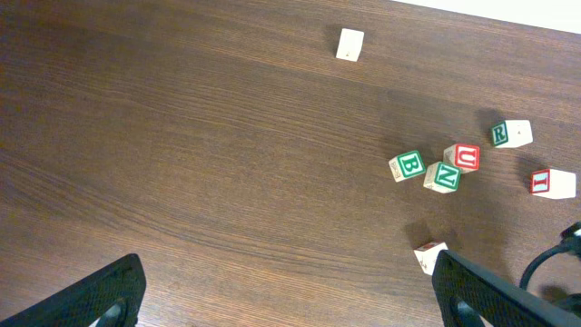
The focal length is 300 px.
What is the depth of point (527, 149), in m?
0.403
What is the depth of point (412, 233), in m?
0.380
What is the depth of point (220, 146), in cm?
40.7
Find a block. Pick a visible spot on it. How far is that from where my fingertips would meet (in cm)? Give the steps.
Where the fingertips would meet: at (288, 268), depth ≈ 9.5 cm
Block: at (554, 183), depth ≈ 36.2 cm
Ahead = object depth - fingertip depth = 36.2 - 9.5 = 26.7 cm
Right of the fingertips ≈ 32.8 cm
Down from the fingertips ≈ -1.0 cm
Distance = √(ahead² + right² + down²) = √(26.7² + 32.8² + (-1.0)²) = 42.3 cm
